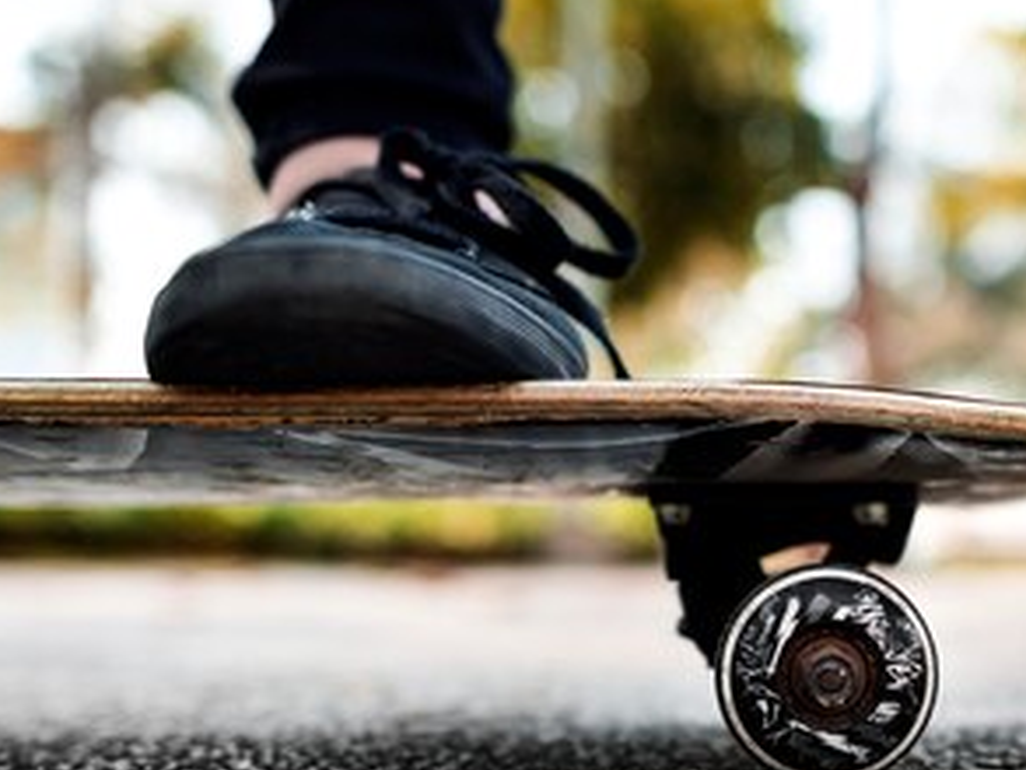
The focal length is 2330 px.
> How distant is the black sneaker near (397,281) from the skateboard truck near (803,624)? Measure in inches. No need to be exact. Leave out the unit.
5
